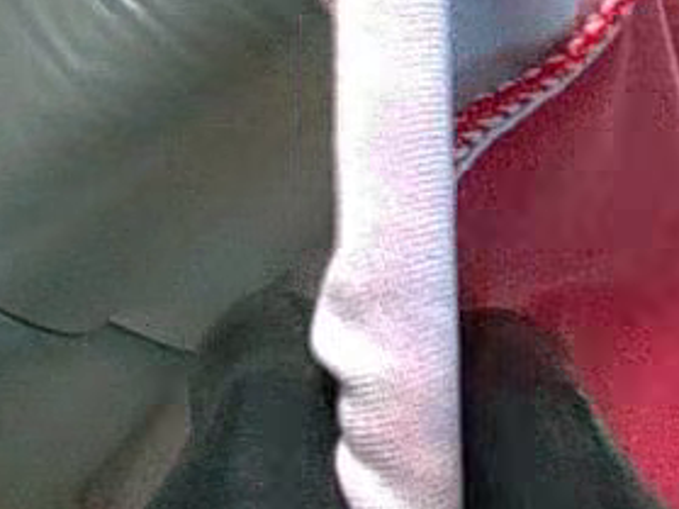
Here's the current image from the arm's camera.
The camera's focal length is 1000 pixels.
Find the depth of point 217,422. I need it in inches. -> Somewhere near 2.7in.
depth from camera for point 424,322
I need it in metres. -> Looks like 0.066m.
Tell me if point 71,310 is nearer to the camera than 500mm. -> nope
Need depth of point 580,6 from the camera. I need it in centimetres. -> Somewhere near 9.0cm.
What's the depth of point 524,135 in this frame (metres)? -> Approximately 0.105m.
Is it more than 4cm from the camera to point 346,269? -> yep
